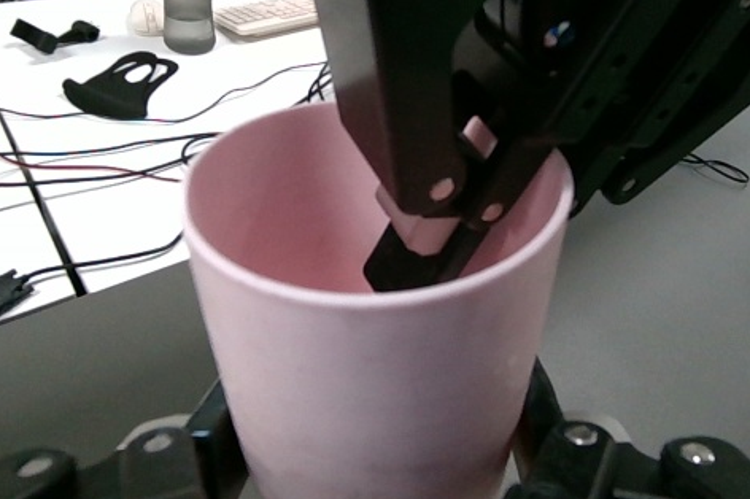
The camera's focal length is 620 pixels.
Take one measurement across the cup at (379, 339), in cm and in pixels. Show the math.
True size ≈ 5.9 cm
Edges: (198, 300), (529, 372)
Size in the image = √((529 − 198)² + (372 − 300)²) = 339 px
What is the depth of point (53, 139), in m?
0.769
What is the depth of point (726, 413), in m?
0.608
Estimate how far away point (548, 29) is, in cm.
9.9
